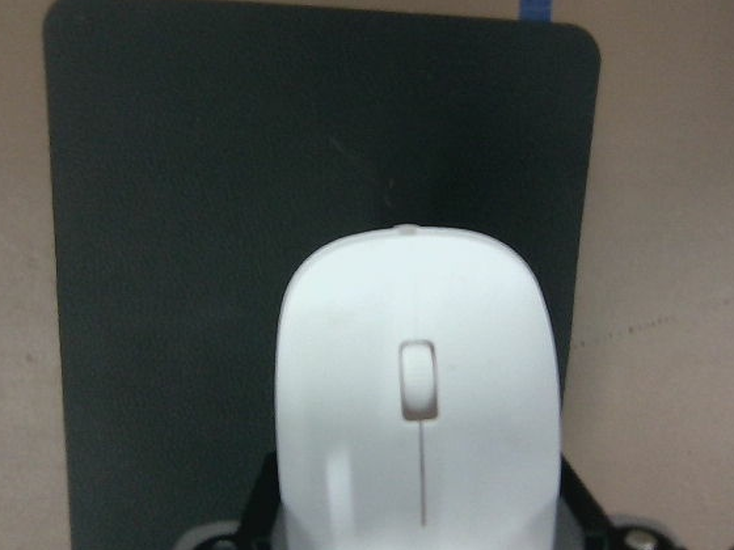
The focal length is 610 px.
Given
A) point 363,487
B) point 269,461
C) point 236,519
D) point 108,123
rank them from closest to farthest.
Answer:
point 363,487, point 269,461, point 108,123, point 236,519

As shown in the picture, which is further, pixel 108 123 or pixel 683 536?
pixel 683 536

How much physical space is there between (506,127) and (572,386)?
0.09m

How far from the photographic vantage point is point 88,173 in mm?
184

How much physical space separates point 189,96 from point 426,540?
5.44 inches

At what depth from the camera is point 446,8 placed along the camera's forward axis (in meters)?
0.18

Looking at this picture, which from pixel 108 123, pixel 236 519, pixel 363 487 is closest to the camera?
pixel 363 487

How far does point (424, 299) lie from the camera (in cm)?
12.3

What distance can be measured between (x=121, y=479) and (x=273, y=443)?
52mm

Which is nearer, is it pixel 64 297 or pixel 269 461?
pixel 269 461

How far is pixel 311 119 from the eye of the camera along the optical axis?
18.6 cm

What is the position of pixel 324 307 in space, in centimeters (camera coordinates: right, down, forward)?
(-0.9, 0.6, 12.3)

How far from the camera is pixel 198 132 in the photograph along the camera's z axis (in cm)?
18.4

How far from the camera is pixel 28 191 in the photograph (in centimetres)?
18.4

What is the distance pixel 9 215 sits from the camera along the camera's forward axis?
0.607 feet

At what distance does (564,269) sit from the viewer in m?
0.20

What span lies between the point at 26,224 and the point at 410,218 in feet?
0.39

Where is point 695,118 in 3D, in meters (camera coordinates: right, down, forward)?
(0.106, -0.051, 0.196)

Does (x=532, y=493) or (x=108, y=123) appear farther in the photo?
(x=108, y=123)

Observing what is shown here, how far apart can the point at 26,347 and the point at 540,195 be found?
17.1 centimetres

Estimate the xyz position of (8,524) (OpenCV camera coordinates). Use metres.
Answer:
(-0.121, 0.084, 0.206)

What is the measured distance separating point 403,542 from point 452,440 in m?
0.02

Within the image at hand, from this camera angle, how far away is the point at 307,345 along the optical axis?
0.403ft
